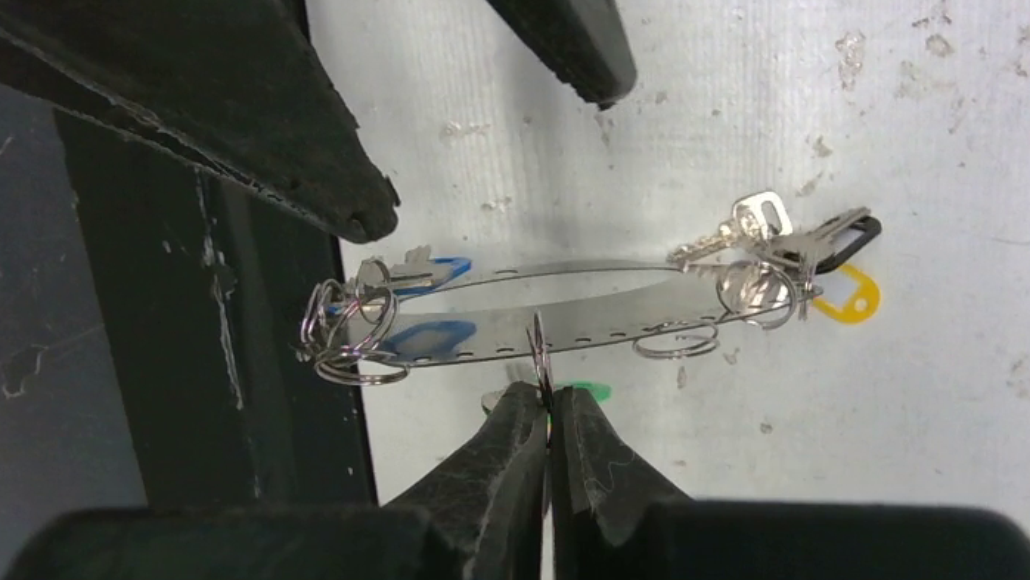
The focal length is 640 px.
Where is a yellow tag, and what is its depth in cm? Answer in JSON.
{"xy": [858, 310], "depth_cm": 27.2}
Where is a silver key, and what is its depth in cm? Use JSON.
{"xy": [759, 222], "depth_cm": 26.9}
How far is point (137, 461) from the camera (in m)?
0.348
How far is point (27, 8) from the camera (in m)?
0.072
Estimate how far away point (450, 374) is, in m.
0.309
